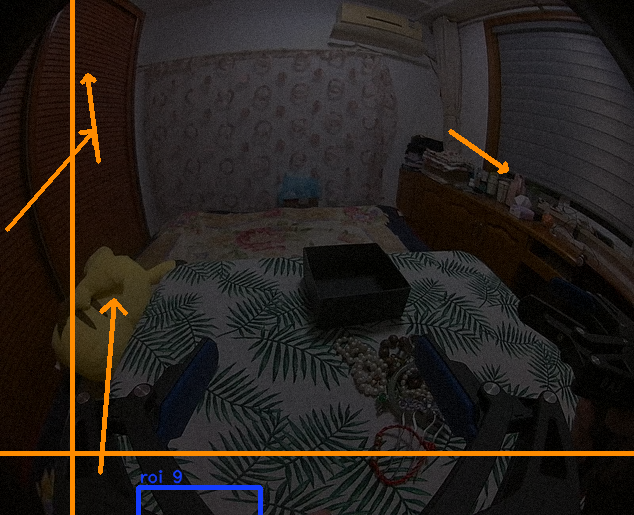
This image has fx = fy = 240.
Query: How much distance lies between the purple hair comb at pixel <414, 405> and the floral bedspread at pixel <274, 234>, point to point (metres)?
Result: 1.148 m
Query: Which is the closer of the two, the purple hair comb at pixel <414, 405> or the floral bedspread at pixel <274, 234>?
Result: the purple hair comb
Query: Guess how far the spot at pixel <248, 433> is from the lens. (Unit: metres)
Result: 0.196 m
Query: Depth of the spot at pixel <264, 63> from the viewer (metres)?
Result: 1.481 m
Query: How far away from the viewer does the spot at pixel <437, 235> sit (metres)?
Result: 1.754 m
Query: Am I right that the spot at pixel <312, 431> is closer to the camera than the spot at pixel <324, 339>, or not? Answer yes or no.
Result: yes
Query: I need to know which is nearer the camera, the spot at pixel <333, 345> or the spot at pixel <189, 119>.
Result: the spot at pixel <333, 345>
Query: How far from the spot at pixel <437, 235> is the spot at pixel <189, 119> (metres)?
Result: 2.297 m
